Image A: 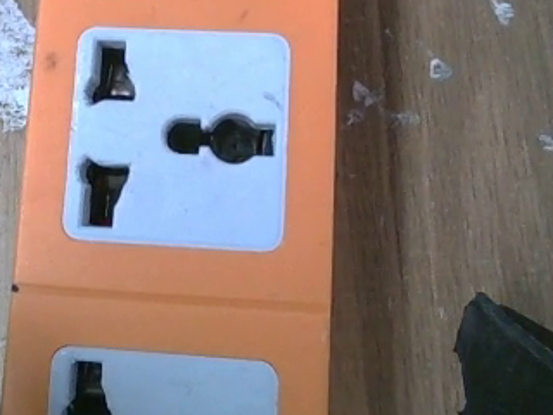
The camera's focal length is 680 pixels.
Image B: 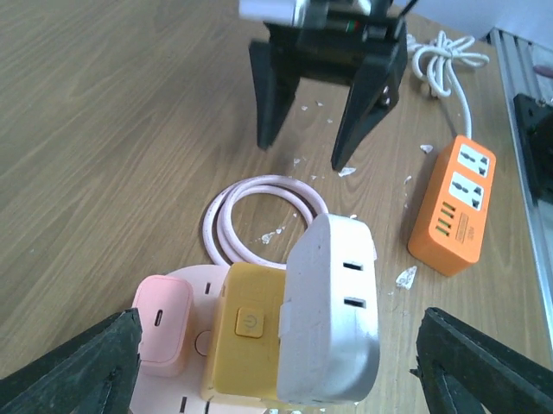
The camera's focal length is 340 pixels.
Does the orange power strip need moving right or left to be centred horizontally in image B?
Left
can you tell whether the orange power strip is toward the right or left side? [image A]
Left
